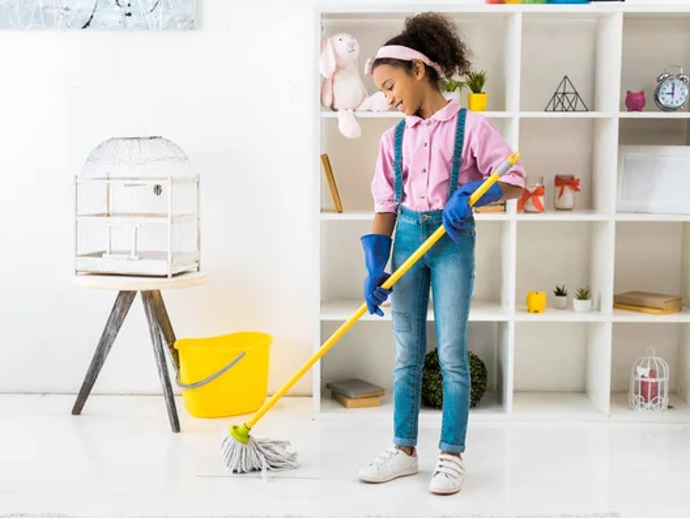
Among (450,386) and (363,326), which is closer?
(450,386)

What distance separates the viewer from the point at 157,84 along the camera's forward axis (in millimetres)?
3830

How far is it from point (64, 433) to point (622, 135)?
233 centimetres

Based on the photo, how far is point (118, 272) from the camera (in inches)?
137

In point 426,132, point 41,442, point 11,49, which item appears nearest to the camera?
point 426,132

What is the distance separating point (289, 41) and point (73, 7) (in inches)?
32.8

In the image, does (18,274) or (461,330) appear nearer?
(461,330)

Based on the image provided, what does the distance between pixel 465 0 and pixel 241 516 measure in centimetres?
216

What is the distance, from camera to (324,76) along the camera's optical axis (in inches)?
139

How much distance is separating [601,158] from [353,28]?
1.05 metres

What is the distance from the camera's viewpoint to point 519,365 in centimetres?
394

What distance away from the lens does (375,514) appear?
2592 mm

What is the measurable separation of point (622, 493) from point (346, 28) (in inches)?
77.5

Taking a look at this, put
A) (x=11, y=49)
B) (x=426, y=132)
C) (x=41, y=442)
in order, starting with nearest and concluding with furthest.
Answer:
(x=426, y=132) → (x=41, y=442) → (x=11, y=49)

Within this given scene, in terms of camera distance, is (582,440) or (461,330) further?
(582,440)

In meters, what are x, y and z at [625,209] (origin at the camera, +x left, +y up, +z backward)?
(-1.03, 0.18, -3.65)

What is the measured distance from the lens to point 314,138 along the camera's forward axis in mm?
3523

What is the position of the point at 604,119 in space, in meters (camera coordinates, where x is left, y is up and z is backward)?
(-0.94, 0.51, -3.62)

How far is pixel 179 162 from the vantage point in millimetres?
3797

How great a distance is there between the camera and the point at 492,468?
302 centimetres

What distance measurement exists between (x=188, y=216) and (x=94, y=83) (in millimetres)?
699

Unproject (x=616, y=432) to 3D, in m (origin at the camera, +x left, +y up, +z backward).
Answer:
(-0.94, -0.60, -3.45)

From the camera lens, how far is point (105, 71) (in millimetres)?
3838
